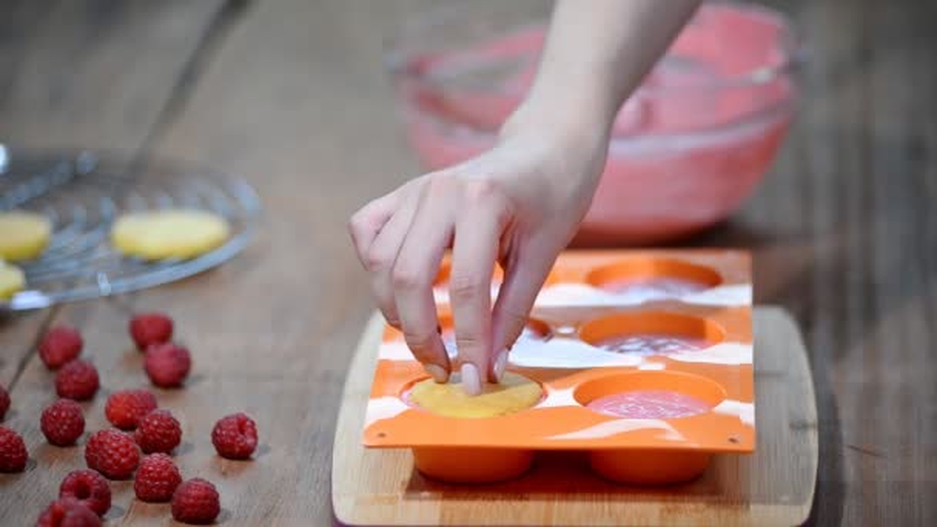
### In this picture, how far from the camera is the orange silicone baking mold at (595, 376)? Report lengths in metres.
1.059 metres

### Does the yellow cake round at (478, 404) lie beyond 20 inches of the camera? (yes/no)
yes

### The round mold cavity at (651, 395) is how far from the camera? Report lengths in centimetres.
106.2 centimetres

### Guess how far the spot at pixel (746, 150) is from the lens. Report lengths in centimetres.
133.1 centimetres

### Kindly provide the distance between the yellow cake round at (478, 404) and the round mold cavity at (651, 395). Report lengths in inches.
3.5 inches

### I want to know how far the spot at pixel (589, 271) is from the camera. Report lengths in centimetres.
120.6 centimetres

